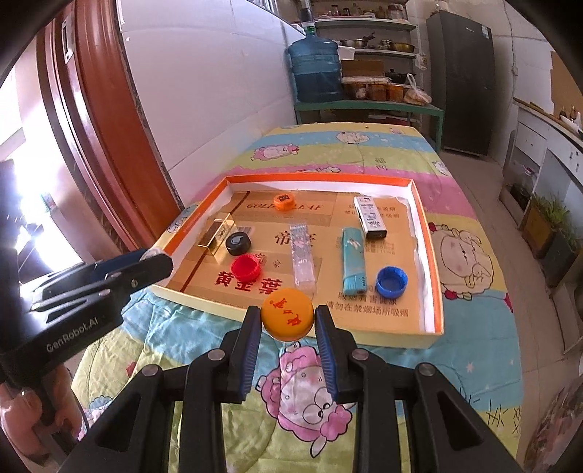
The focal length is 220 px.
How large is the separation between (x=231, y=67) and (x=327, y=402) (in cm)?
73.9

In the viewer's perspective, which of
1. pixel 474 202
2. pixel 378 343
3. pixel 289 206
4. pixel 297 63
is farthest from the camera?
pixel 474 202

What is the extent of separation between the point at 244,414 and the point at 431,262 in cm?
21.1

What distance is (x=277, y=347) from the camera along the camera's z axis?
0.182 meters

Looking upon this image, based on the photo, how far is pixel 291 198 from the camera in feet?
1.018

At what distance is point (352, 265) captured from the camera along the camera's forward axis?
0.689 ft

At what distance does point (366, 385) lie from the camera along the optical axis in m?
0.061

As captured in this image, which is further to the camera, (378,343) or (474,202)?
(474,202)

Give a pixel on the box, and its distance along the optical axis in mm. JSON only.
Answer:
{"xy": [435, 277], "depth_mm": 165}

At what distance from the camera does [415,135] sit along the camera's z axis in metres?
0.507

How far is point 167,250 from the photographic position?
0.255 meters

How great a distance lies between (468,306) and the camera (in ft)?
0.547

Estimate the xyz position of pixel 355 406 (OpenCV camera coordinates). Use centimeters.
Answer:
(5.0, 11.5, 13.5)

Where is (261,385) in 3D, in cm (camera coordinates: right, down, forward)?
(-2.3, 10.7, 15.9)

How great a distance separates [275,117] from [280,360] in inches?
35.19

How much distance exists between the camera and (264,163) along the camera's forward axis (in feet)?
1.490

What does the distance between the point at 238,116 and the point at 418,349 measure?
657 mm
